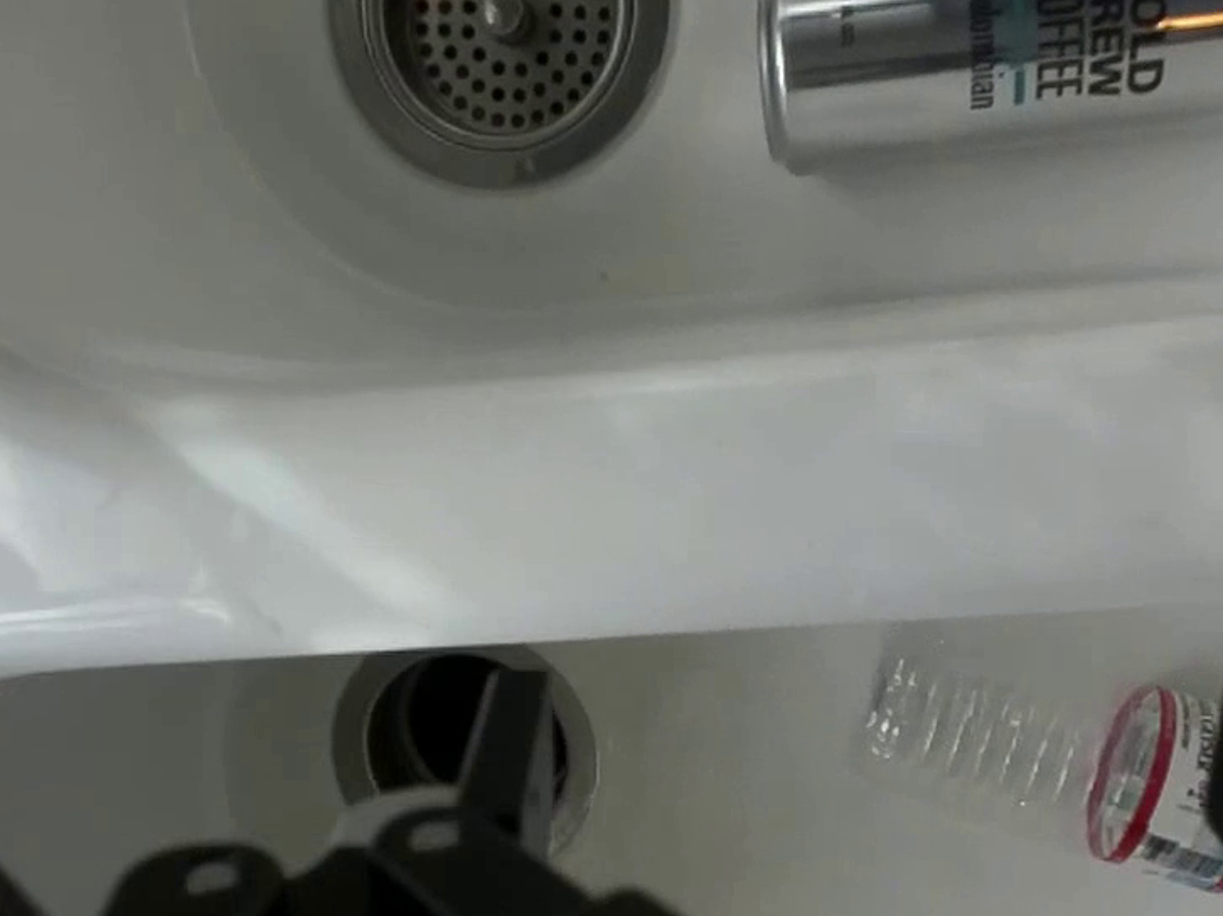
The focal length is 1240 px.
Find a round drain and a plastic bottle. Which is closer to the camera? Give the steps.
Round drain: pixel (502, 61), depth: about 40.5 cm
Plastic bottle: pixel (1085, 777), depth: about 47.5 cm
Comparison: 40.5 < 47.5
Closer to the camera: round drain
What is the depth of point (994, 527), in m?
0.231
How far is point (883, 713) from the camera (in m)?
0.486
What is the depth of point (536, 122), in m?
0.406
